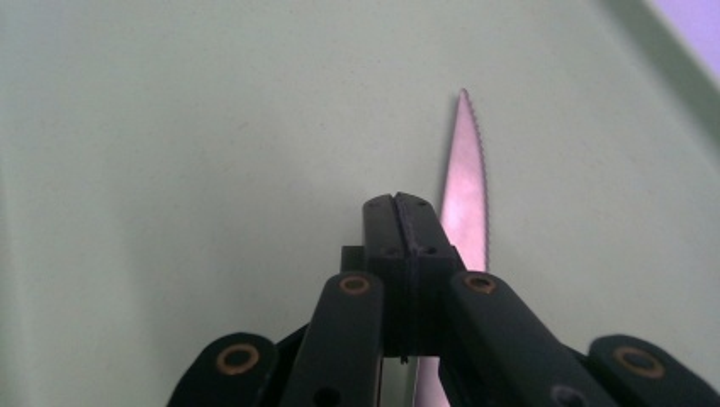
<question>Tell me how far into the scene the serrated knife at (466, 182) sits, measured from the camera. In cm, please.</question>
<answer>13.6 cm</answer>
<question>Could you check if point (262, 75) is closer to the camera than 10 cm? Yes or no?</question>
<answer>no</answer>
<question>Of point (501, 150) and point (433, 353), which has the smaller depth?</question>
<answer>point (433, 353)</answer>
